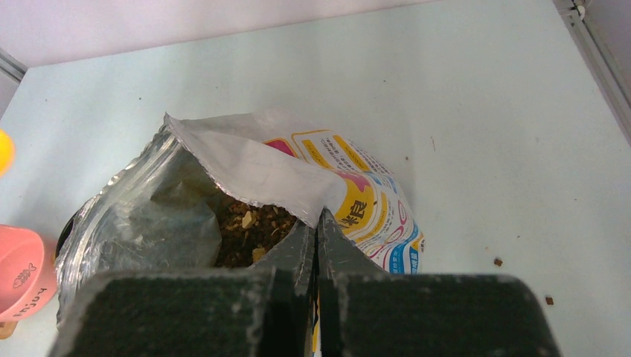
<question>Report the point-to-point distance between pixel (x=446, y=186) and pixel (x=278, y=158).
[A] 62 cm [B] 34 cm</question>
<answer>[B] 34 cm</answer>
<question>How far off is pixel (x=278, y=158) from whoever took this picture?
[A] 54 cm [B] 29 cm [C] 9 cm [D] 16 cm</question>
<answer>[D] 16 cm</answer>
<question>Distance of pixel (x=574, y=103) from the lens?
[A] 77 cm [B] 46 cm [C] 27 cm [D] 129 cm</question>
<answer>[B] 46 cm</answer>
